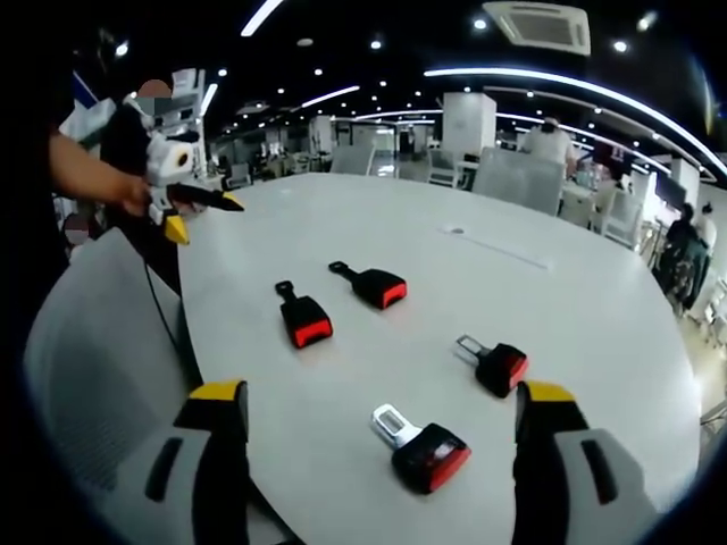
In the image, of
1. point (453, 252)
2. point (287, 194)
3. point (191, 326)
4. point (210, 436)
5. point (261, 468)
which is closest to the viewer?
point (210, 436)

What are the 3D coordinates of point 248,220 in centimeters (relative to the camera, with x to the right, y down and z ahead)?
(-41.8, -19.1, 71.7)

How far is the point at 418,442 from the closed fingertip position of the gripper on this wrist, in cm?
7.5

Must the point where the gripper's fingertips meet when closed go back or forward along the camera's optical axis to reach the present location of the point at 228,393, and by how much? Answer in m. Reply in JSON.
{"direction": "back", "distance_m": 0.036}

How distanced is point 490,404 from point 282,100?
277.12 inches

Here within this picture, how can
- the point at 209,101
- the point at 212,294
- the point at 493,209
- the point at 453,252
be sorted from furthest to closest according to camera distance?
the point at 209,101 > the point at 493,209 > the point at 453,252 > the point at 212,294

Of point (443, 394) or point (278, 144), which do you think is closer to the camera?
point (443, 394)

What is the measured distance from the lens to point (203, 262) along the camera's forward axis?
46.6 cm

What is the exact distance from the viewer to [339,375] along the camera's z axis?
0.779 feet

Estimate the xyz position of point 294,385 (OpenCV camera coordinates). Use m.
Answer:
(-0.081, 0.113, 0.224)

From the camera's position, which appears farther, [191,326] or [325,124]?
[325,124]

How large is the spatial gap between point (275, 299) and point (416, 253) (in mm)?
284

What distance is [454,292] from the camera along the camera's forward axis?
363mm

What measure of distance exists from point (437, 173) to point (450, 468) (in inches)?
131.91

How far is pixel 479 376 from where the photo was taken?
0.216 metres

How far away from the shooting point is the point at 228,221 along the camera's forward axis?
72.7 centimetres

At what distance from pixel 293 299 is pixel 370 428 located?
8.55 inches

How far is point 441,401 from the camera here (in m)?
0.207

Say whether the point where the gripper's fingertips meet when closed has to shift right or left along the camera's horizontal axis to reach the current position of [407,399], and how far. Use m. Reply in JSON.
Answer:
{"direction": "right", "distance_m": 0.030}

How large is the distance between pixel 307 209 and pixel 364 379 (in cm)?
68.9

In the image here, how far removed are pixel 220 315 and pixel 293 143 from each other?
7.006 m

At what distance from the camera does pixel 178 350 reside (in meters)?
0.247

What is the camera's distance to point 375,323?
307 millimetres

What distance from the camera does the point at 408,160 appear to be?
5.548 m

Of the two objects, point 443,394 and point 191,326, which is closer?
point 443,394

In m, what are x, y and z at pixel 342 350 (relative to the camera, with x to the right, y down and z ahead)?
(-0.034, 0.084, 0.267)

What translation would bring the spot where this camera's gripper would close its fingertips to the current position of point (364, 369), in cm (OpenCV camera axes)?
(-1.3, 3.7, 11.8)
